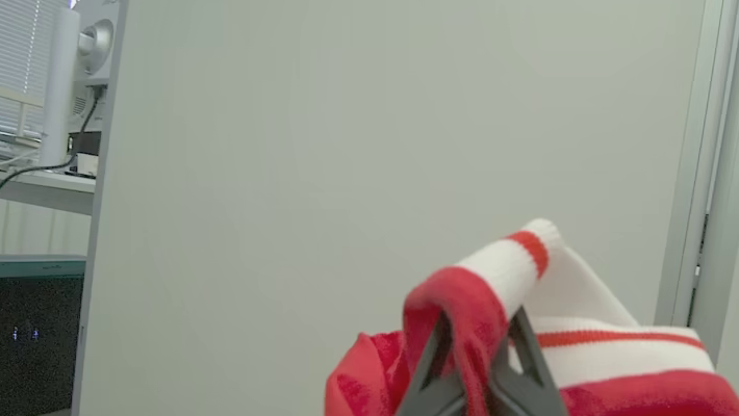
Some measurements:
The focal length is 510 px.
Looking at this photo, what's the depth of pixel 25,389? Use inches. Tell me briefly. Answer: 68 inches or so.
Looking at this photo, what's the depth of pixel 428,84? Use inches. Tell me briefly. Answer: 24 inches or so.
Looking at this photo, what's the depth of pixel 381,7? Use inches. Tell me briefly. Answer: 25 inches or so.
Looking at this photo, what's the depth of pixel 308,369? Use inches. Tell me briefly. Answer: 28 inches or so.
